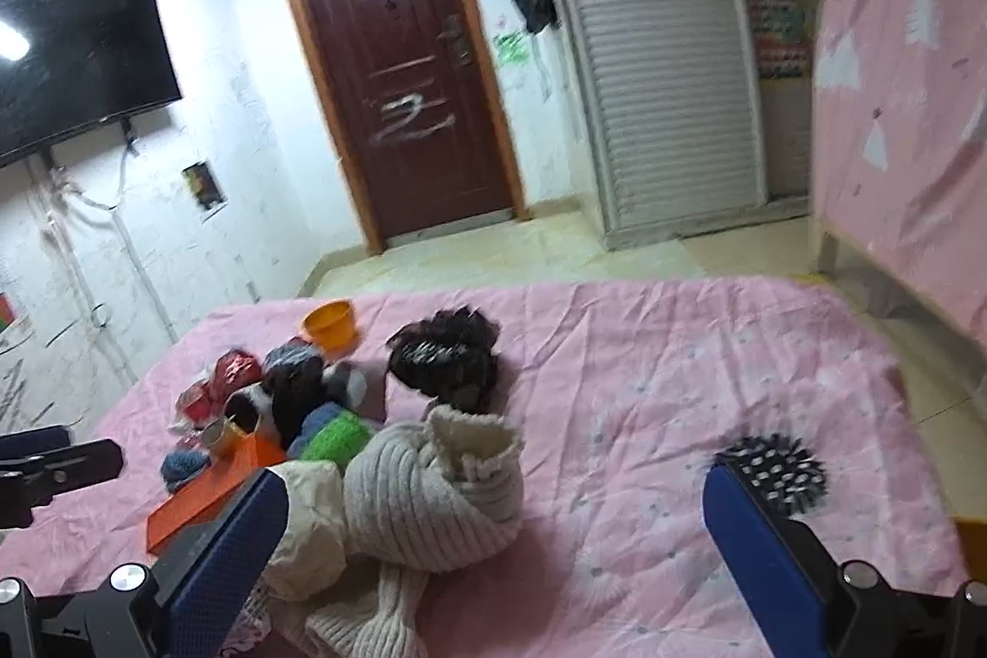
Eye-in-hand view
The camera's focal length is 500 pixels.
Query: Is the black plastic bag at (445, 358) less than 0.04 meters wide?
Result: No
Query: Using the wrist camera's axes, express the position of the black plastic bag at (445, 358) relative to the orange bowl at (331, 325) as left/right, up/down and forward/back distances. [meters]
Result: right: 0.091, then down: 0.019, then back: 0.091
